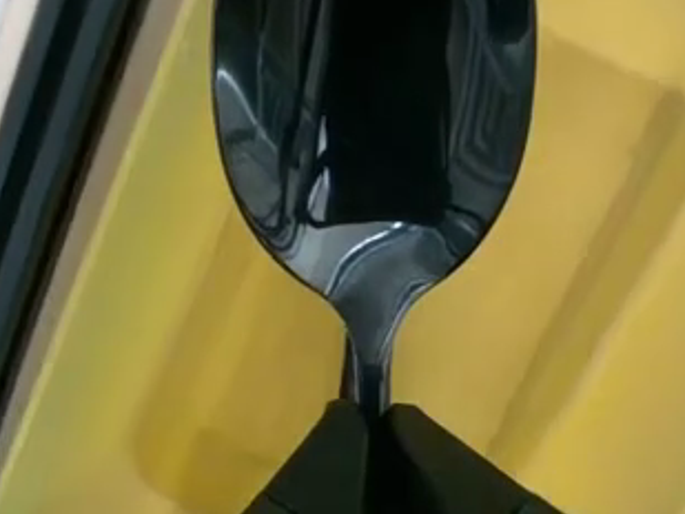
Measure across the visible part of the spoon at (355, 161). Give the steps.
Actual span ≈ 4.2 cm
Endpoints: (222, 161), (519, 161)
Apparent span = 519 - 222 = 297 px
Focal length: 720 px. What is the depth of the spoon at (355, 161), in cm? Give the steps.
Distance from the camera = focal length × actual span / apparent span = 720 × 4.2 / 297 = 10.2 cm
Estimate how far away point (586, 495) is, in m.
0.203
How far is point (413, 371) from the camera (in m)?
0.203
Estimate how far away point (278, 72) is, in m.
0.098
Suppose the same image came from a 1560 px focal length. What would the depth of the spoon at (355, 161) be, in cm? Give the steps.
Distance from the camera = focal length × actual span / apparent span = 1560 × 4.2 / 297 = 22.1 cm
